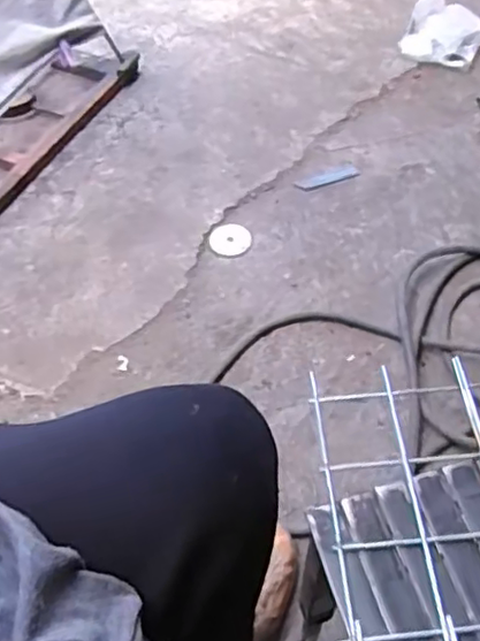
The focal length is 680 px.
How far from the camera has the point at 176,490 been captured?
36.2cm

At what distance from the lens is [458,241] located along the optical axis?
1134 millimetres

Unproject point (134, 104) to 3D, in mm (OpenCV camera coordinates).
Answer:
(-208, -430, 1359)

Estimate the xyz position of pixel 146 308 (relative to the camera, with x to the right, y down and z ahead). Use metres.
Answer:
(-0.142, -0.019, 1.061)

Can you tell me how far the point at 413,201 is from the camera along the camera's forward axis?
46.85 inches

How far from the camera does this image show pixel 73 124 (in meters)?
1.311

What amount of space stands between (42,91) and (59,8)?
0.183 meters

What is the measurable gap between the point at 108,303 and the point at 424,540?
725mm

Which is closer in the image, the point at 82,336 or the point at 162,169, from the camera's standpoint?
the point at 82,336

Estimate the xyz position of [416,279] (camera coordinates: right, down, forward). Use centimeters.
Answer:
(27.9, -6.6, 106.2)

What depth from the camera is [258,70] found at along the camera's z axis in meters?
1.423

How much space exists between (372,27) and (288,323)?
87.2 centimetres

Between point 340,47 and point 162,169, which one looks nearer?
point 162,169

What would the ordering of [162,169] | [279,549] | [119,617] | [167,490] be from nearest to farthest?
1. [119,617]
2. [167,490]
3. [279,549]
4. [162,169]

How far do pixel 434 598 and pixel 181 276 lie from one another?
0.754m

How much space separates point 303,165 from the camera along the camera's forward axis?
1256 mm

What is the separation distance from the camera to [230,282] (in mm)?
1095

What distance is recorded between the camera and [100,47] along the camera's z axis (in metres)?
1.396

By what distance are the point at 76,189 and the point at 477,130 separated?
2.578 feet

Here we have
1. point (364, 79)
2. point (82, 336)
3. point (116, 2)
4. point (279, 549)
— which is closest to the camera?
point (279, 549)

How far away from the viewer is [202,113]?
1355 millimetres

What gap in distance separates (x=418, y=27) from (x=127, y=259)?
0.876m

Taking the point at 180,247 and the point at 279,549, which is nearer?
the point at 279,549
